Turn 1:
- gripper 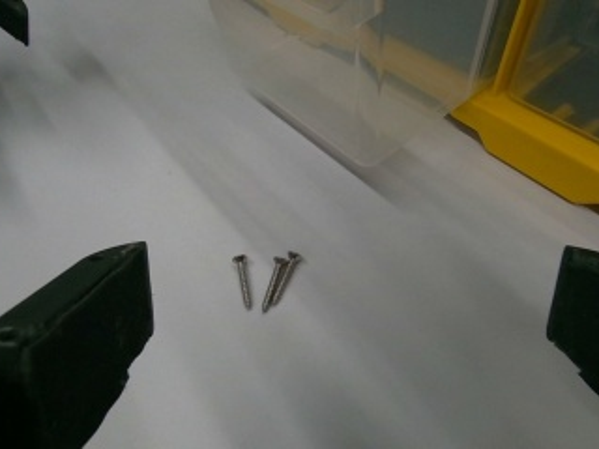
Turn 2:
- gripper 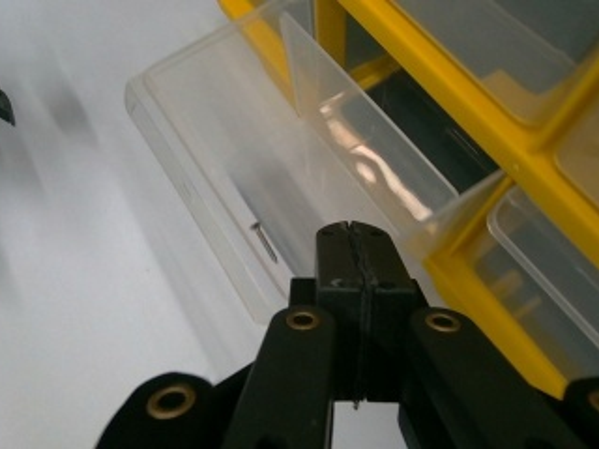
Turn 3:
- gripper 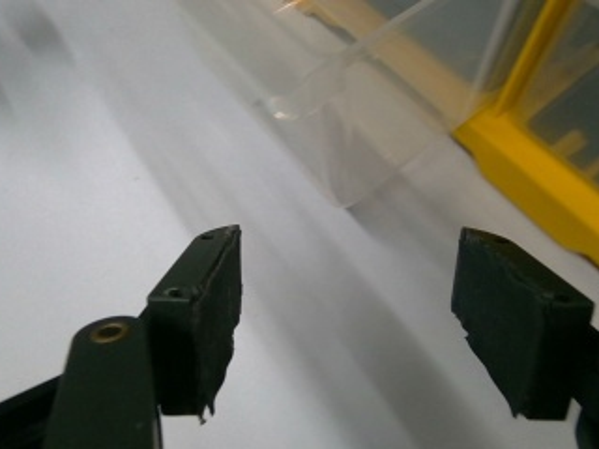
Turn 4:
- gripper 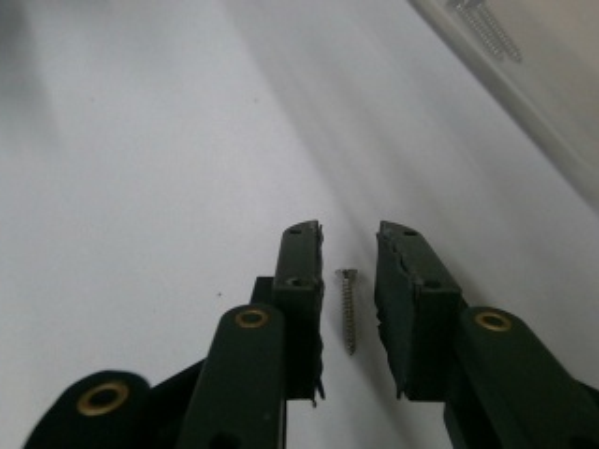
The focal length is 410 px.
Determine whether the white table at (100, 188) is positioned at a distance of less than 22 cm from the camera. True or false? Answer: true
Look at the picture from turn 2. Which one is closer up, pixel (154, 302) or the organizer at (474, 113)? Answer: the organizer at (474, 113)
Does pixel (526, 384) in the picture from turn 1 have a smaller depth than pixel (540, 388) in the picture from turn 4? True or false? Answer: false
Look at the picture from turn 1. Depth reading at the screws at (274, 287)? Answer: 17.5 cm
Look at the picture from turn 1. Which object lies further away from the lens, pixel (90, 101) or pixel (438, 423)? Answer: pixel (90, 101)
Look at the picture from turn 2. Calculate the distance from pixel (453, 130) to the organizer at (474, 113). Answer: 14.2 cm
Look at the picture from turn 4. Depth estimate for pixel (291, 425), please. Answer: 11.4 cm
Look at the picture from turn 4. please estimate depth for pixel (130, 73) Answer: 17.0 cm
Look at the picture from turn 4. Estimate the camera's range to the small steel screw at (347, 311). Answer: 12.1 cm
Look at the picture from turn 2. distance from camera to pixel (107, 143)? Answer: 28.3 cm
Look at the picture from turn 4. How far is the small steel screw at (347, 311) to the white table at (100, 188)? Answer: 10.2 cm
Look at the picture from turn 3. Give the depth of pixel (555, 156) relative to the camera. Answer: 16.2 cm
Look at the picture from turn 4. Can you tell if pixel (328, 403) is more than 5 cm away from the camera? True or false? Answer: true
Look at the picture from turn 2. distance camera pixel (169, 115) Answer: 15.8 cm
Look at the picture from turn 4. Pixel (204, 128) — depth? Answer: 15.3 cm
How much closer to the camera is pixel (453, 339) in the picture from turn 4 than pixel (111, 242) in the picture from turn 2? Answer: 18.5 cm
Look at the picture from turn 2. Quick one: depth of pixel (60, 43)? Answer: 32.1 cm
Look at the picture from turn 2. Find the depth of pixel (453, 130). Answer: 26.2 cm
